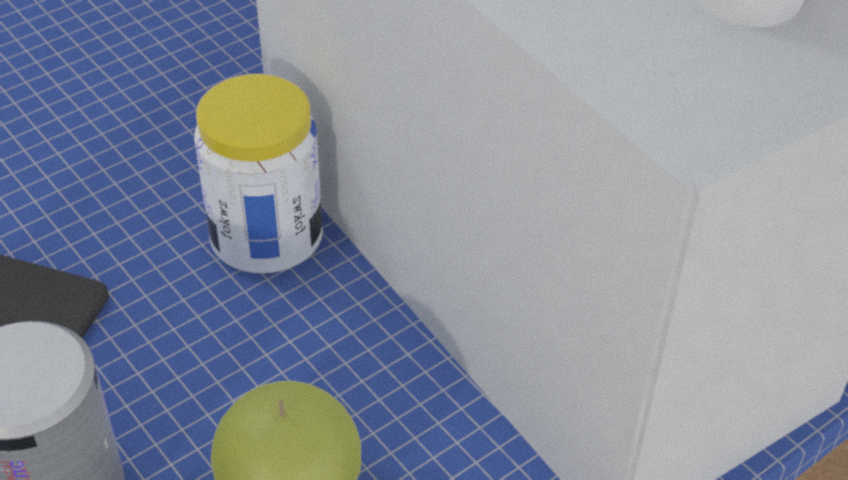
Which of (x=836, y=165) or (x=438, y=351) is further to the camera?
(x=438, y=351)

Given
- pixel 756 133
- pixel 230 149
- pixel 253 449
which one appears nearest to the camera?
pixel 756 133

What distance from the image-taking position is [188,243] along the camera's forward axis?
0.861 meters

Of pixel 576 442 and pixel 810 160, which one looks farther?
pixel 576 442

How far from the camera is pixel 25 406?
63.0cm

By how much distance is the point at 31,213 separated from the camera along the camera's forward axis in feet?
2.881

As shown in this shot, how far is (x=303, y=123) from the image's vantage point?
0.777 metres

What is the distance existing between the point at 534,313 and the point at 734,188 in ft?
0.562

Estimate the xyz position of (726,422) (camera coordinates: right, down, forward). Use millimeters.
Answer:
(162, 97, 693)

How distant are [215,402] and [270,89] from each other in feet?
0.633

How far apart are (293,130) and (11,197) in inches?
9.43

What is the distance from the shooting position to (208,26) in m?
1.027

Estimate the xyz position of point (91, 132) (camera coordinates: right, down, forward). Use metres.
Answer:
(-0.240, -0.078, 0.937)

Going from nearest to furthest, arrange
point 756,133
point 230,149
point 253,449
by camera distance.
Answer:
point 756,133
point 253,449
point 230,149

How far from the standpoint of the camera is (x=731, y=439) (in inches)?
28.06

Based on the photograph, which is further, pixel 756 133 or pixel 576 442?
pixel 576 442

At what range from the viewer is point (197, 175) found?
2.974 ft

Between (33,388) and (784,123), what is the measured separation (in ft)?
1.235

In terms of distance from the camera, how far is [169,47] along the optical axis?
3.304ft

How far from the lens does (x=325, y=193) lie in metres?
0.869

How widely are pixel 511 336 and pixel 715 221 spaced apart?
196 mm

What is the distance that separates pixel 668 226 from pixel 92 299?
41.4 centimetres

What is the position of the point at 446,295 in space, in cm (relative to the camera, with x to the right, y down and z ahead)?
(1.3, 3.3, 76.7)
